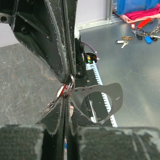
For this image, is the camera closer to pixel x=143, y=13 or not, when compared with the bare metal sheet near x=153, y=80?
nope

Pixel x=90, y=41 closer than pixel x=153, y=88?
nope

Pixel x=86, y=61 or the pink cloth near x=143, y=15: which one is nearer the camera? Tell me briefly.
Going with pixel x=86, y=61.

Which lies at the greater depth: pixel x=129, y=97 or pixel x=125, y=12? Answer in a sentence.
That would be pixel x=125, y=12.

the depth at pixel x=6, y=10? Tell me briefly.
About 5.7 inches.

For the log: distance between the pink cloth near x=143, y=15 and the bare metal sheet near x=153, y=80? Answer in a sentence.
I get 17.3 inches.

